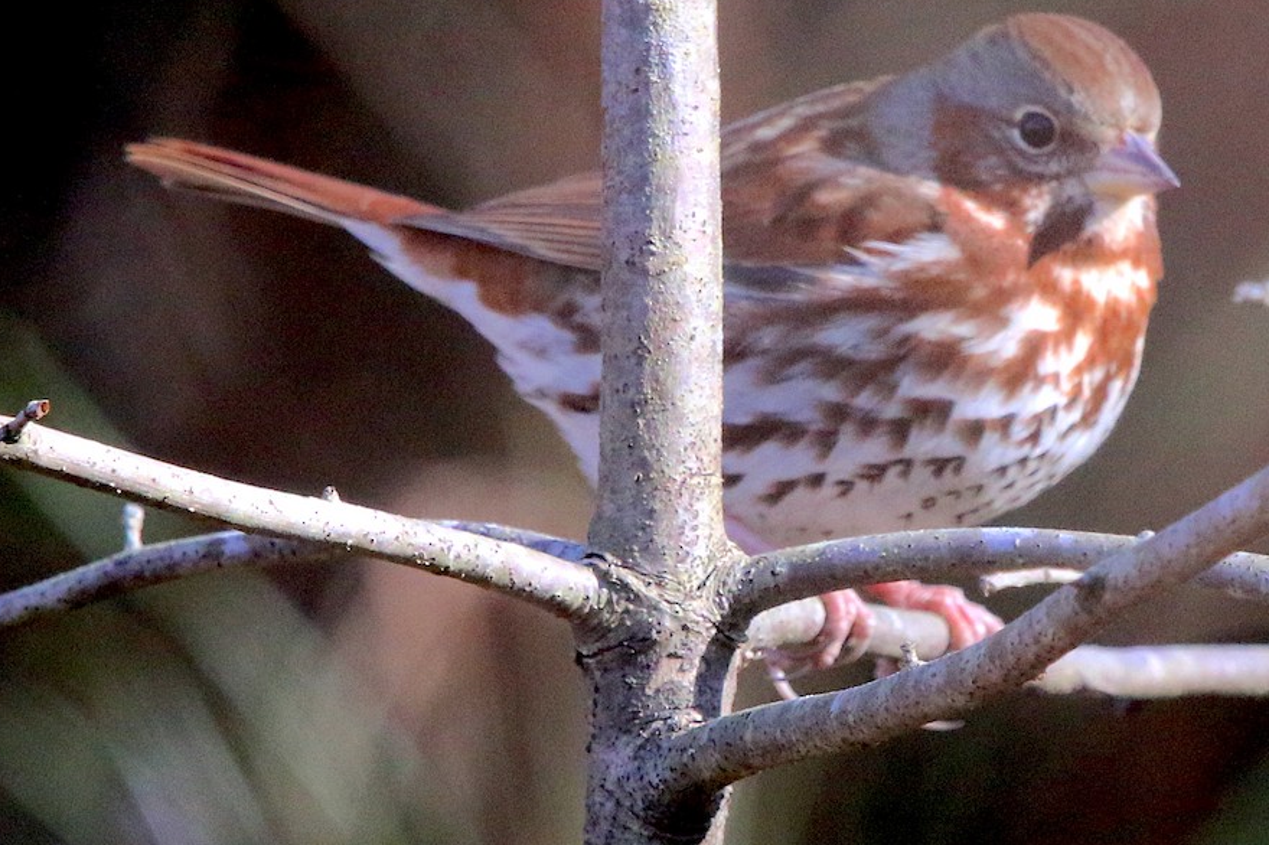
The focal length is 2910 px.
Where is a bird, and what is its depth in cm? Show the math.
Pixel: (844, 290)
Opposite edges: (143, 169), (1155, 290)
Apparent size = √((1155 - 143)² + (290 - 169)²) = 1019 px
Actual size ≈ 16.0 cm
Distance from the camera = focal length · actual size / apparent size = 2910 · 16.0 / 1019 = 45.7 cm
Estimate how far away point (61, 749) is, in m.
0.49
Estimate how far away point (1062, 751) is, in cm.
49.2
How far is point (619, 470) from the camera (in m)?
0.32
